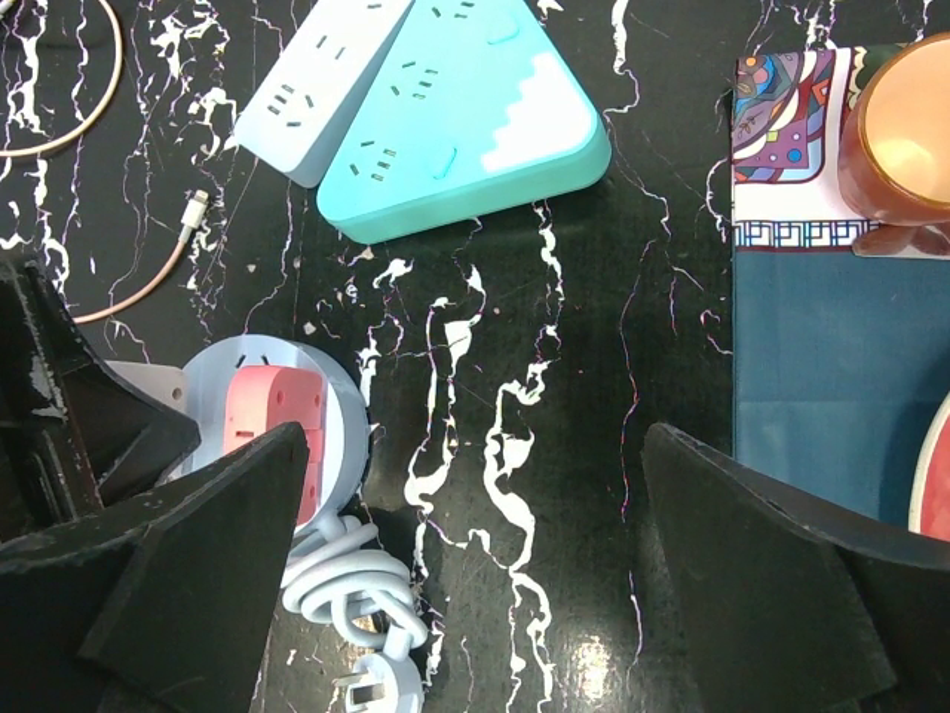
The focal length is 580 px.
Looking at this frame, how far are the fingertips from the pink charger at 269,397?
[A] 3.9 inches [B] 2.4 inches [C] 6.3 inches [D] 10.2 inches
A
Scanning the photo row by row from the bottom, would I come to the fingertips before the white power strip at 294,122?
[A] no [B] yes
B
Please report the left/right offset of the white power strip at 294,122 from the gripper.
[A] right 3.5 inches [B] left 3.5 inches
B
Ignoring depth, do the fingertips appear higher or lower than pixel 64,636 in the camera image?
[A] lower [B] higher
B
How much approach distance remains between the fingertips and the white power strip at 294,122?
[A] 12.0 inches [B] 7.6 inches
B
